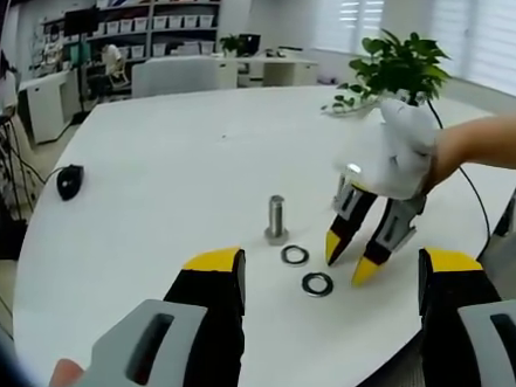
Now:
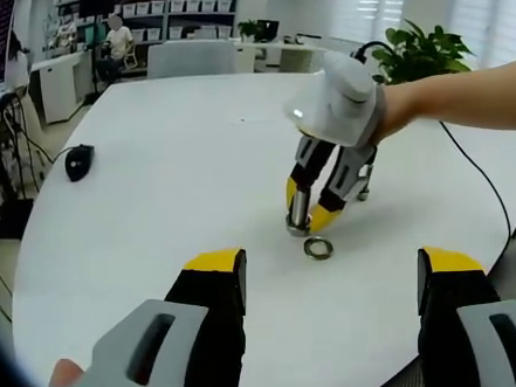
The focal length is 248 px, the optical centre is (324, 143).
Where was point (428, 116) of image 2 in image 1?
moved
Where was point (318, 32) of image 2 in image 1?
[299, 44]
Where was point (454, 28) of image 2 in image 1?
[432, 33]
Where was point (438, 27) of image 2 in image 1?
[413, 34]
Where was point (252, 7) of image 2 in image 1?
[233, 21]
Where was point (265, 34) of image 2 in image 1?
[247, 48]
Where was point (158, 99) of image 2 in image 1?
[145, 118]
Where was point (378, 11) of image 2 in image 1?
[358, 20]
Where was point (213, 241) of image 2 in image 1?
hidden
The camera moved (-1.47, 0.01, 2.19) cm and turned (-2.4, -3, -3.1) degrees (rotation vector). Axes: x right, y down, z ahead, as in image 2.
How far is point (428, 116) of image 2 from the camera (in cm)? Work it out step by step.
Match in image 1: it moved, so can't triangulate
Depth ≈ 25.6 cm
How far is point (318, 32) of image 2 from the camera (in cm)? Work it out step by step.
Match in image 1: (299, 44)
Lens distortion: too large to triangulate
Depth ≈ 425.5 cm
